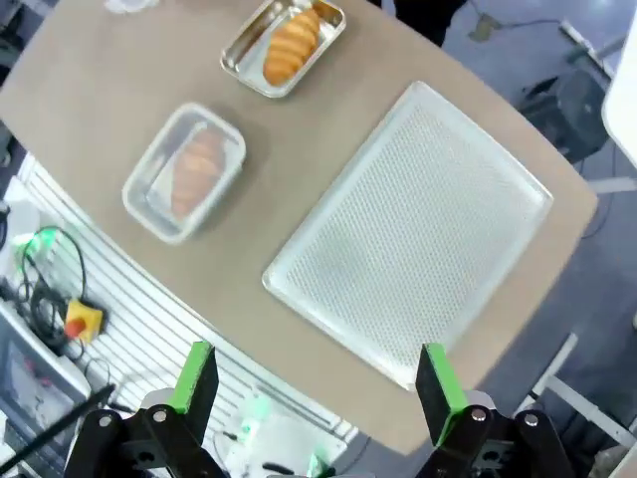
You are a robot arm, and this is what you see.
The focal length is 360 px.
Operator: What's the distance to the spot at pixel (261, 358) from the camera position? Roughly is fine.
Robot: 56 cm
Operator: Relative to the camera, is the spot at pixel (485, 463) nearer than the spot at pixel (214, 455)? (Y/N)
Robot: Y
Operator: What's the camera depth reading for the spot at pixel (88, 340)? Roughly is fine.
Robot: 65 cm
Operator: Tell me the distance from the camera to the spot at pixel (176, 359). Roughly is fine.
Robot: 71 cm
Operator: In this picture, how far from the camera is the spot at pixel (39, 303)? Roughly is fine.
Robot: 70 cm
